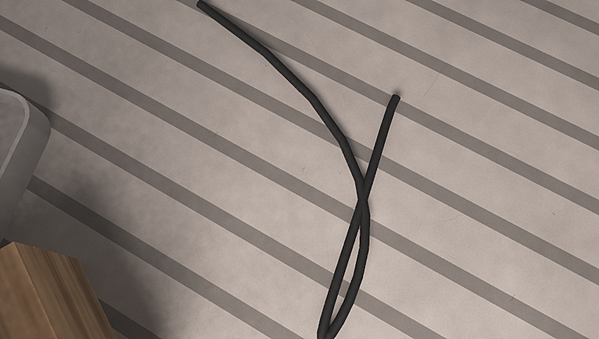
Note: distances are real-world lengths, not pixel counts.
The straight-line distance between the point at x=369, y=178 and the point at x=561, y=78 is 5.4 in.
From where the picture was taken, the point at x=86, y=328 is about 8.7 in away.
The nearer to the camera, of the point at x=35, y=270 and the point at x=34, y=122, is the point at x=35, y=270.
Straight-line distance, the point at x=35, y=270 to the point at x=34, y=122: 3.8 in.
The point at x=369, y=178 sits 10.5 in from the camera.
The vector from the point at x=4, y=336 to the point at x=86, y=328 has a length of 1.4 in.
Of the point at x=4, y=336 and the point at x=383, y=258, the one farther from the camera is the point at x=383, y=258.
